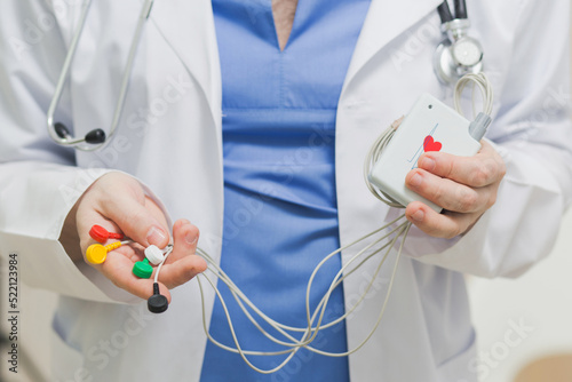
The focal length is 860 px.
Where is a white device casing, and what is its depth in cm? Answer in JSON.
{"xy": [415, 145], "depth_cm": 70.2}
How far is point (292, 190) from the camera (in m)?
0.818
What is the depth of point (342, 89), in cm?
80.4
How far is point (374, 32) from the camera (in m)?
0.813
